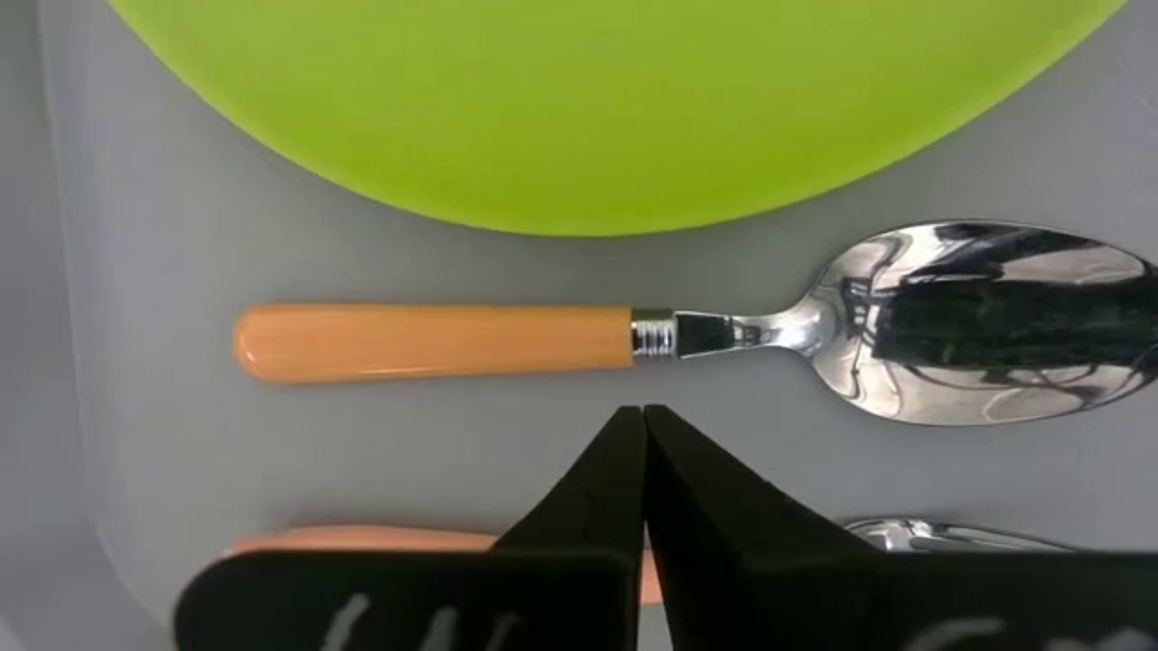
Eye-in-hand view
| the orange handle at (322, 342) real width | 1.6 centimetres. |
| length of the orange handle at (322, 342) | 9.4 centimetres. |
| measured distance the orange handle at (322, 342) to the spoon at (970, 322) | 14.2 centimetres. |
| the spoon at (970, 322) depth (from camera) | 12.1 centimetres. |
